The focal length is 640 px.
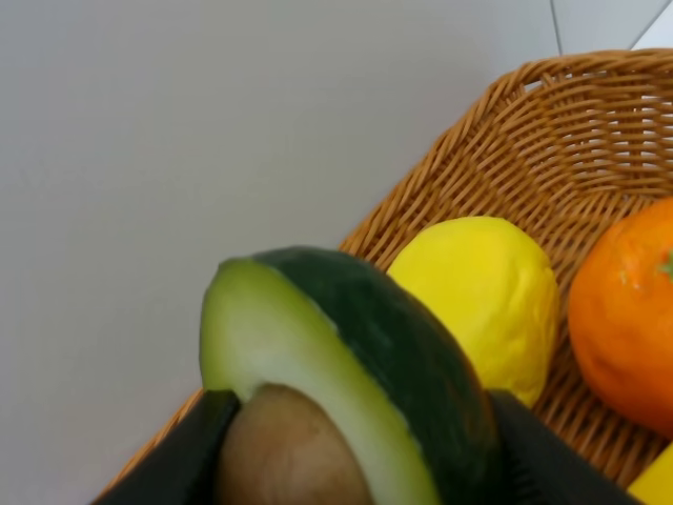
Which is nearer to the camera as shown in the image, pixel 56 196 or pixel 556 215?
pixel 56 196

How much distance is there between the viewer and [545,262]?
0.705ft

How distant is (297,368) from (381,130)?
0.187 meters

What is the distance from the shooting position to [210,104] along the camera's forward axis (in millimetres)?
209

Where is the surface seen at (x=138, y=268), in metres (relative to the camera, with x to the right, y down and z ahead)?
(-0.064, 0.007, 0.207)

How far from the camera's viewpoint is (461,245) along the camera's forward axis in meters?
0.210

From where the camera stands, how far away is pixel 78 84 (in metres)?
0.182

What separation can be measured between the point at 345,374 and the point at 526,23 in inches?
10.59

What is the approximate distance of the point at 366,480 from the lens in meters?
0.080

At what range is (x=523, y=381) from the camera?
0.649ft

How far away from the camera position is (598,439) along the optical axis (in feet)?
0.681

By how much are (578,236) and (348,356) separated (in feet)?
0.712

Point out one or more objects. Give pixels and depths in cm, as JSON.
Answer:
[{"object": "lemon", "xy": [478, 300], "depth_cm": 19.6}, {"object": "halved avocado", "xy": [347, 359], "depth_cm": 8.0}]

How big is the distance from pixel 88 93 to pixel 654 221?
0.168 meters

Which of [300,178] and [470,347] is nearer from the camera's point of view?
[470,347]

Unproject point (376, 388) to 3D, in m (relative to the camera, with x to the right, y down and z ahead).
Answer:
(0.005, 0.017, 0.078)

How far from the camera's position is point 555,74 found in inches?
11.01

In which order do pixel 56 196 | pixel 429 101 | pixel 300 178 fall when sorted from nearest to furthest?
pixel 56 196
pixel 300 178
pixel 429 101
